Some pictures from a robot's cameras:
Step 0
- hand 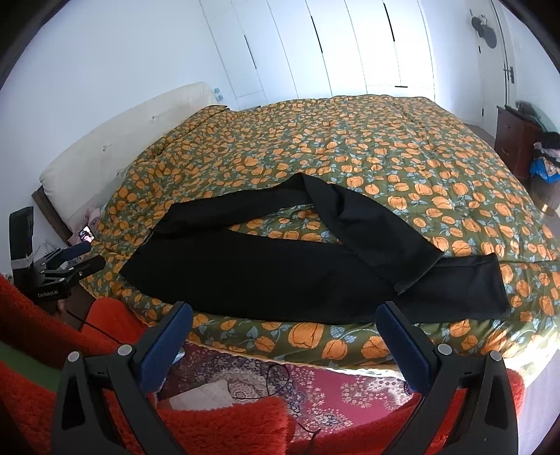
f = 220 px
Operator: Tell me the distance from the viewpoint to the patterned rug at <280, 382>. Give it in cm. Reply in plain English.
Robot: 62.9cm or so.
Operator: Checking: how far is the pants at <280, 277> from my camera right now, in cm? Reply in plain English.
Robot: The pants at <280, 277> sits about 37.1cm away.
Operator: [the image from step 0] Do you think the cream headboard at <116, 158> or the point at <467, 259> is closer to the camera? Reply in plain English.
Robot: The point at <467, 259> is closer.
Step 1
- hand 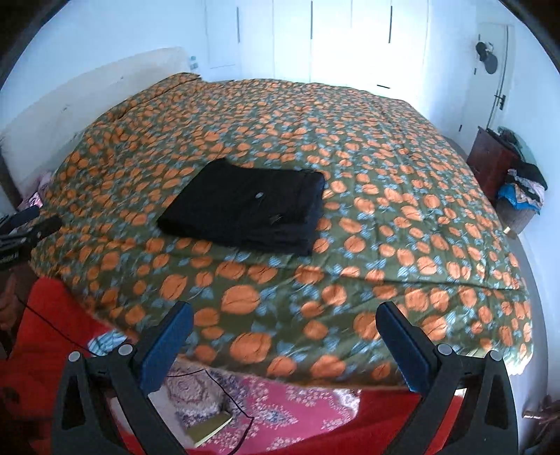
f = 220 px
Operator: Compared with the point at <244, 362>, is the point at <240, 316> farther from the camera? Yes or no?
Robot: yes
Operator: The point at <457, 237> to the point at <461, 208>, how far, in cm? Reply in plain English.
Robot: I get 12.8cm.
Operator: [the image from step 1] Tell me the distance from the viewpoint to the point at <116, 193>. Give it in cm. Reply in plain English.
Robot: About 51.3cm.
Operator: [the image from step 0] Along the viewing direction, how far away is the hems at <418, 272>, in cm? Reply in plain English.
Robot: It's roughly 28.7cm from the lens.
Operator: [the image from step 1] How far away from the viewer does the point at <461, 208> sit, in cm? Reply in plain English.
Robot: The point at <461, 208> sits about 42.6cm away.
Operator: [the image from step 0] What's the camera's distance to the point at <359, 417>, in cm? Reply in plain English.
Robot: It's about 47.1cm away.
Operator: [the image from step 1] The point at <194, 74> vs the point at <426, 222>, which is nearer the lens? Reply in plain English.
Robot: The point at <426, 222> is nearer.
